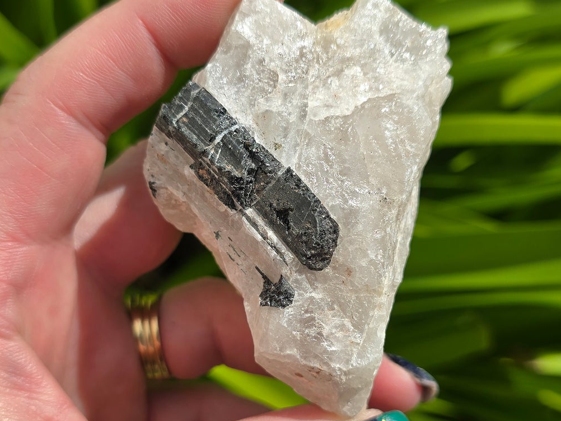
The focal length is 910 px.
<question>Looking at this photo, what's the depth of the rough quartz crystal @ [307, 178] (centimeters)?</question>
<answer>14.7 centimeters.</answer>
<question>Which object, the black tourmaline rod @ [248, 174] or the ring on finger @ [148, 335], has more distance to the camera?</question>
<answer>The ring on finger.</answer>
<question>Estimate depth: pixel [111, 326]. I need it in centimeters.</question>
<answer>18.9 centimeters.</answer>
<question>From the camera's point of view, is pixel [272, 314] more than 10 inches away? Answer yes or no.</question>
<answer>No.</answer>
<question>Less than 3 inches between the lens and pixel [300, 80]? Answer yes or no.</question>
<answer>No.</answer>
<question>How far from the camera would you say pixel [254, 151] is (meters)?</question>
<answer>0.145 meters.</answer>
